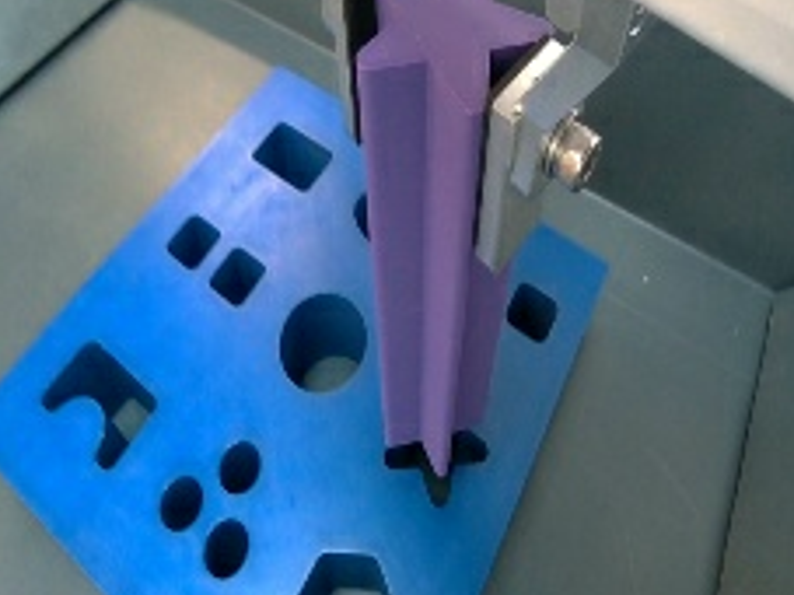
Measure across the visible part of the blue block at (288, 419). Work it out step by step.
True span: about 22.8 cm
Edge pixels: (77, 292), (497, 545)
Span in pixels = sqrt((497 - 77)^2 + (545 - 292)^2) = 490 px
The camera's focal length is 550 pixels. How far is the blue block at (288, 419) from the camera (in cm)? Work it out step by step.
Depth = focal length * true span / span in pixels = 550 * 22.8 / 490 = 25.6 cm
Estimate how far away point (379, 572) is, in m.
0.23
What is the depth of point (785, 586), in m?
0.24
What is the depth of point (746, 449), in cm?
29.0
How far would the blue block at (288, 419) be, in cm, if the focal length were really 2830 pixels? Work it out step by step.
Depth = focal length * true span / span in pixels = 2830 * 22.8 / 490 = 131.7 cm
